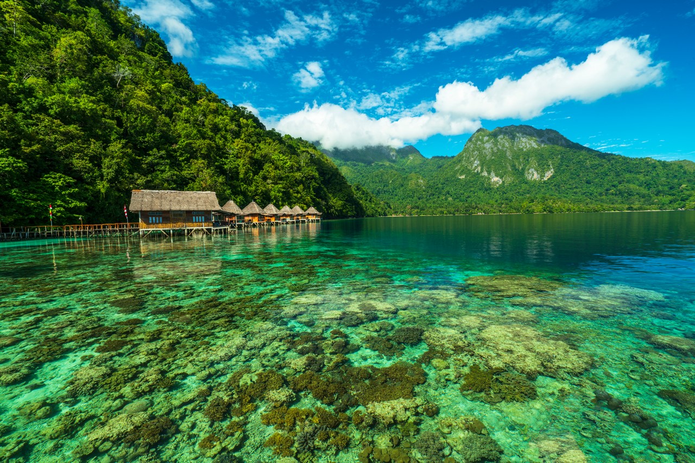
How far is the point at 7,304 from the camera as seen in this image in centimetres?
932

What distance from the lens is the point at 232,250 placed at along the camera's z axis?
2342 centimetres

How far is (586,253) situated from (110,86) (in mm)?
71384

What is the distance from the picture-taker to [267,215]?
62438mm

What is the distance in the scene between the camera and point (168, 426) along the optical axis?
385 cm

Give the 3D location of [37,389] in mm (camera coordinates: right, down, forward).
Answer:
(-5394, 2761, 4742)

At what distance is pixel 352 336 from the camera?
6.82 metres

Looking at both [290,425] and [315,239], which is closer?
[290,425]

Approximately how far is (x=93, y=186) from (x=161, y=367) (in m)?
41.4

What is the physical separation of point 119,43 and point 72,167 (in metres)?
51.1

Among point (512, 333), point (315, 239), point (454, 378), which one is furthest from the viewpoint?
point (315, 239)

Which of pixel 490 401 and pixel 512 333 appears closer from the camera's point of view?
pixel 490 401

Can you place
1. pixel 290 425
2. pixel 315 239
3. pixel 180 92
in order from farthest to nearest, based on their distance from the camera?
pixel 180 92, pixel 315 239, pixel 290 425

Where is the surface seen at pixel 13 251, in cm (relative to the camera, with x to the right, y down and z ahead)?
(-2665, 160, 2172)

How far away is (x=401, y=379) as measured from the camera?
16.4 feet

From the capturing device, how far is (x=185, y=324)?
7.57 m

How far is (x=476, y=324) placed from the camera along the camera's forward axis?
24.7 feet

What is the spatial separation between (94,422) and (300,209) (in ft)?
227

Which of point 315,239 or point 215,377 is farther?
point 315,239

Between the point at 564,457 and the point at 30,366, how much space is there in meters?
9.29

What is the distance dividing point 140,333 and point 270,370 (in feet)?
13.8

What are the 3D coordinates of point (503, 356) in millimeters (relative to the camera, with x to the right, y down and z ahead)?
(3285, 2648, 5750)

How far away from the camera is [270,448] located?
3.47m
